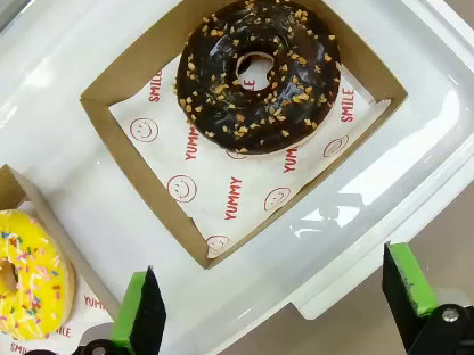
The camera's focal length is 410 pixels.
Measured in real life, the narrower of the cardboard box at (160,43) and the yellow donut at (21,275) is the yellow donut.
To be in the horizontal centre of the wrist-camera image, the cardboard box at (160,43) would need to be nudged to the right.
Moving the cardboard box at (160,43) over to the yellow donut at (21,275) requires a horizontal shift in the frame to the left.
